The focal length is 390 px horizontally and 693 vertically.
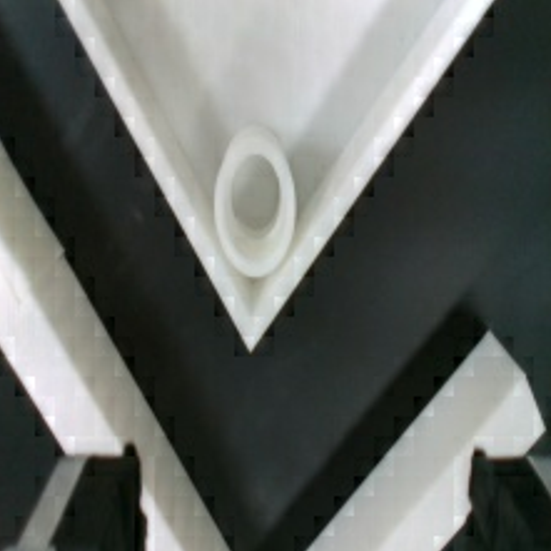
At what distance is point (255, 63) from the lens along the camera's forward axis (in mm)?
184

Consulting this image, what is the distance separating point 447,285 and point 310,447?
87 mm

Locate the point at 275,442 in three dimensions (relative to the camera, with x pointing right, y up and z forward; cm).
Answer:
(0.0, -5.1, 21.5)

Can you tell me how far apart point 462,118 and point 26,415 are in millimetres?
236

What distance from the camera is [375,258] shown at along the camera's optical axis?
201 mm

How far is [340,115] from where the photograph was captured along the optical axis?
190 millimetres

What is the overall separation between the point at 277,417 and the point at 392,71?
0.115 m

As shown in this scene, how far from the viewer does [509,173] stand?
0.640 ft

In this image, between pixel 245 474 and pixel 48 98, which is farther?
pixel 245 474

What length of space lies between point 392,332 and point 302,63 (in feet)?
0.298

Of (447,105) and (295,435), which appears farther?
(295,435)

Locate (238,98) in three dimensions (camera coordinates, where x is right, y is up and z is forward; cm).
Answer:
(-1.8, 4.7, 18.7)

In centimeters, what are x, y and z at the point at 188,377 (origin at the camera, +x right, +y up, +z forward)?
(-4.6, -3.0, 20.7)

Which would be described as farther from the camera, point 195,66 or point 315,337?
point 315,337

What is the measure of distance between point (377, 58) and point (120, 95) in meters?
0.116

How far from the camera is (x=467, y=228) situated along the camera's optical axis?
200 millimetres

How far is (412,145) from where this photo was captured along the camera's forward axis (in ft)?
0.630

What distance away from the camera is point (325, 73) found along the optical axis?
18.6 cm

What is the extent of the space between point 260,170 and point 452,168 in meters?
0.095

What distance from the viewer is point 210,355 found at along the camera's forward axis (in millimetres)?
206

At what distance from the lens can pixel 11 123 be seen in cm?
18.6
